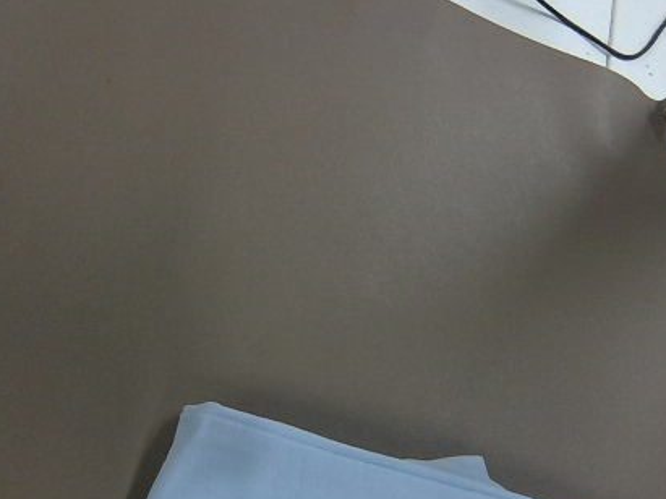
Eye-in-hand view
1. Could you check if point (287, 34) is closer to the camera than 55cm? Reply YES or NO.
YES.
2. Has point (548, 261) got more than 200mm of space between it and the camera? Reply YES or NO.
YES.
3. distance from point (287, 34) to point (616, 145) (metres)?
Roughly 0.165m.
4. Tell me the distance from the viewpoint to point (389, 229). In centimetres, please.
Roughly 30.1cm.
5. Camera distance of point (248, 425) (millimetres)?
Roughly 248mm.
